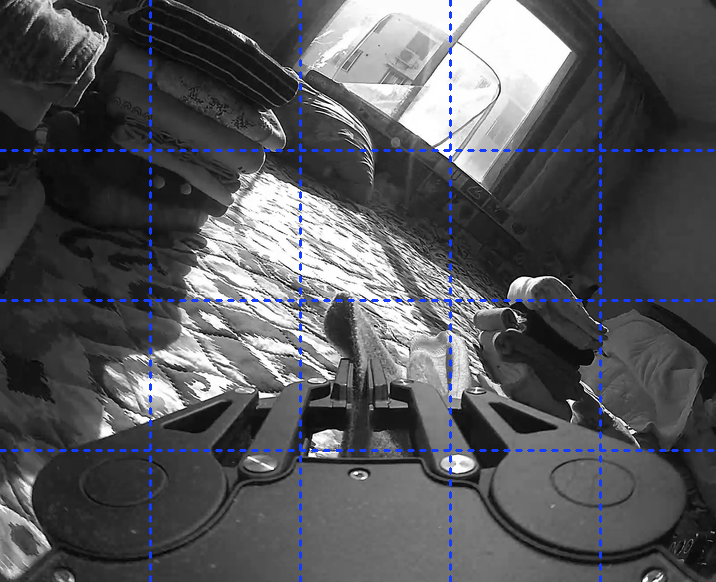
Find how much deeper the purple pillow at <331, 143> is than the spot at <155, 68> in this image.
91.0 centimeters

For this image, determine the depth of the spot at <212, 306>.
26.0 centimeters

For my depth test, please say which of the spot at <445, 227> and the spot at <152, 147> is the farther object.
the spot at <445, 227>

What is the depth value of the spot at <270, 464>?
6.0 centimeters

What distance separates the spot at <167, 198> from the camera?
28.3 centimeters

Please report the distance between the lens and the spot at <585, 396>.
55.8 centimeters

